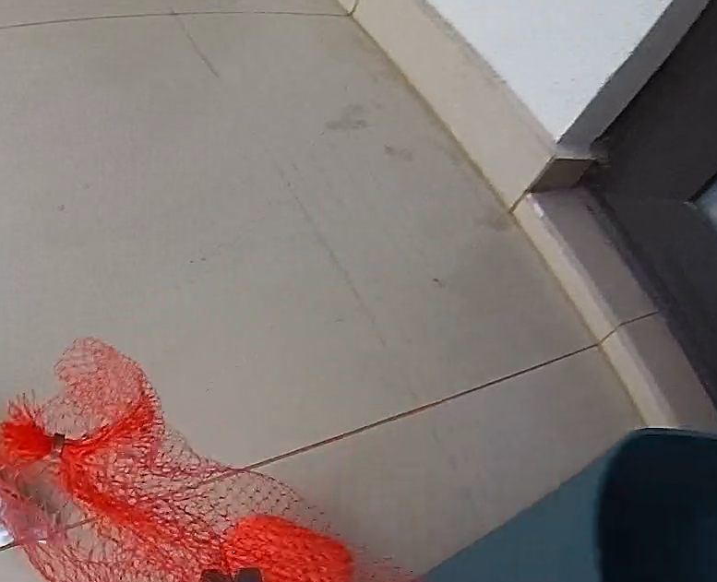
The tiled floor @ (13, 174) is how far from the camera? Answer in inches. Round it. Use a full sentence.
From where the picture was taken, the tiled floor @ (13, 174) is about 23 inches away.
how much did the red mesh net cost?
can't tell from the photo
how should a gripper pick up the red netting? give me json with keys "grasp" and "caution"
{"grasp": "pinch the gathered, bunched-up part", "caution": "lift slowly so the loose mesh doesn't snag"}
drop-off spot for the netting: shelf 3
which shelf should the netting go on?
shelf 3
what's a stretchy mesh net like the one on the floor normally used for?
holding fruit or vegetables
Please estimate how far the spot at pixel (222, 309) lies from the tiled floor @ (13, 174). Answer in inches. Round it. Use a full sentence.
The spot at pixel (222, 309) and the tiled floor @ (13, 174) are 9 inches apart.
What distance separates the spot at pixel (15, 289) from the camera? Answer in inches. Round it. Use a full sentence.
In camera coordinates, the spot at pixel (15, 289) has a depth of 20 inches.
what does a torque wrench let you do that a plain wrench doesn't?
it lets you tighten a bolt to a specific set torque.
